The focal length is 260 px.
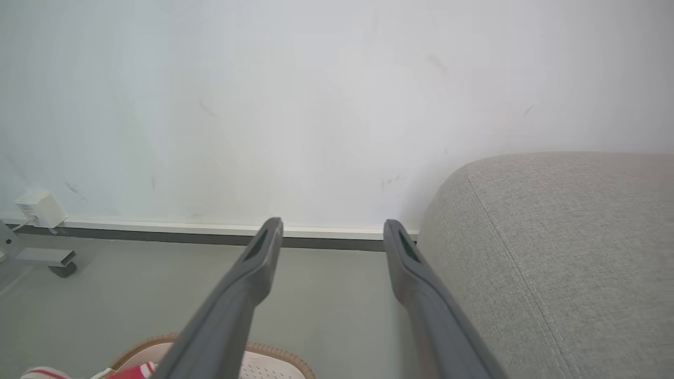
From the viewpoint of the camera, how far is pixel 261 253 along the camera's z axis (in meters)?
0.089

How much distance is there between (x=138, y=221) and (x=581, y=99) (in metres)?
1.057

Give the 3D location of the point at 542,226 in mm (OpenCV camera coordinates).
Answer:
(194, 15, 229)

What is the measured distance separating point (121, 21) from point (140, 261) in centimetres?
57.3

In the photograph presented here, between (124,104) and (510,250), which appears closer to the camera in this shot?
(510,250)

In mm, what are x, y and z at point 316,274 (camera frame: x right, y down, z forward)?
(-45, 160, 634)

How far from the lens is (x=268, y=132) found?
51.5 centimetres

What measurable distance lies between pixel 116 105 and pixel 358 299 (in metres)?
0.662

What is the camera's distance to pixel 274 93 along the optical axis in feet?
1.532

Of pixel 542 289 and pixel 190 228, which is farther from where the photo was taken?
pixel 190 228

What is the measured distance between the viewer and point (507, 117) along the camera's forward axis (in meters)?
0.445

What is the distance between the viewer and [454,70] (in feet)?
1.348

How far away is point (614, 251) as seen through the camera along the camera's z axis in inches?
7.32

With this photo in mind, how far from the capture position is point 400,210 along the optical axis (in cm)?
59.9

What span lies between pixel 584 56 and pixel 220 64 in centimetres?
60.4

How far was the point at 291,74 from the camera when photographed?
0.444 m

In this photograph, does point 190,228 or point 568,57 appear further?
point 190,228

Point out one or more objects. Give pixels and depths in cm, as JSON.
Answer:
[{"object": "seat", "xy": [568, 253], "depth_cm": 20.0}]
